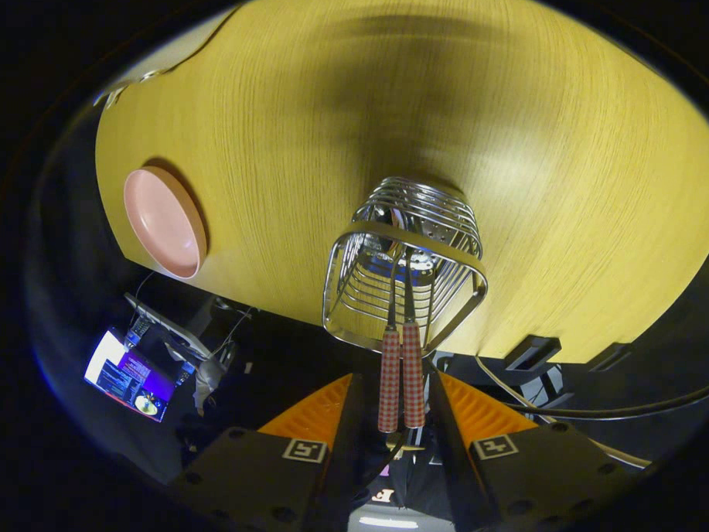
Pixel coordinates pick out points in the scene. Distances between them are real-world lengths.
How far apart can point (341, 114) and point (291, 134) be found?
0.048 meters

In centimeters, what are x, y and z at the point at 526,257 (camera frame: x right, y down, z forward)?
(14.9, -1.0, 18.5)

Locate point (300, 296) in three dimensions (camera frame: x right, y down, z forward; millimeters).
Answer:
(-74, 46, 334)

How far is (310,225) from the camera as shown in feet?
0.796

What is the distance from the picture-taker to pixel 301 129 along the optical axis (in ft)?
0.576

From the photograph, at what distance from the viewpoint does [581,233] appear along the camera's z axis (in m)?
0.148

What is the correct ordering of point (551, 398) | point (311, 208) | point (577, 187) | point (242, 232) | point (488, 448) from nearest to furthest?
point (488, 448)
point (577, 187)
point (311, 208)
point (242, 232)
point (551, 398)

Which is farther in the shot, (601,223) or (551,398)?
(551,398)

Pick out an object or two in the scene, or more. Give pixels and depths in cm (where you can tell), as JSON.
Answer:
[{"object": "pink plate", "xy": [165, 222]}, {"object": "lit laptop screen", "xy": [131, 375]}, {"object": "wooden table", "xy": [575, 183], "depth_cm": 12.5}, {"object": "wire cutlery holder", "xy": [405, 264]}, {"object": "pale cable", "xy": [521, 399]}]

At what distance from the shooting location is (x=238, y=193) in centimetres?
24.4

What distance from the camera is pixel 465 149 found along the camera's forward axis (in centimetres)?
14.7

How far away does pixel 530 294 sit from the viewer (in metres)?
0.209

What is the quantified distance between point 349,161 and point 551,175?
0.507 feet

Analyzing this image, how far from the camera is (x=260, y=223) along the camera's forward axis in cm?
26.2

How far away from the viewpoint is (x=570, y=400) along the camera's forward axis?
0.494 m

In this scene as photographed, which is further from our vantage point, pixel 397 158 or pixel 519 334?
pixel 519 334

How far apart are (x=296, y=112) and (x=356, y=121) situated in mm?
53

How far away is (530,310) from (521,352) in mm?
87
